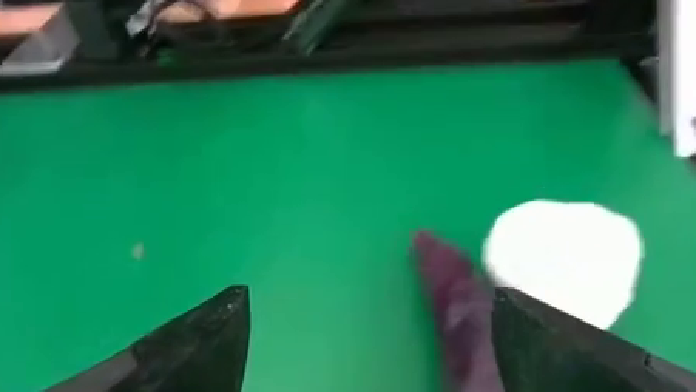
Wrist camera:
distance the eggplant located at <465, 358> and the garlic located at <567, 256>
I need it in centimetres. Just about 5.3 cm.
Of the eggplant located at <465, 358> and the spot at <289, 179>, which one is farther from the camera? The spot at <289, 179> is deeper.
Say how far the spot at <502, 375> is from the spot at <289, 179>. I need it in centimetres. It's about 20.9 cm.
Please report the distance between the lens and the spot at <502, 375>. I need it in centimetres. Roughly 9.8 cm from the viewpoint.
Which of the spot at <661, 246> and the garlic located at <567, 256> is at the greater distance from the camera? The spot at <661, 246>, it's more distant.
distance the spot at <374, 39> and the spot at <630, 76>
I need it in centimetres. Straight line: 18.0 cm.
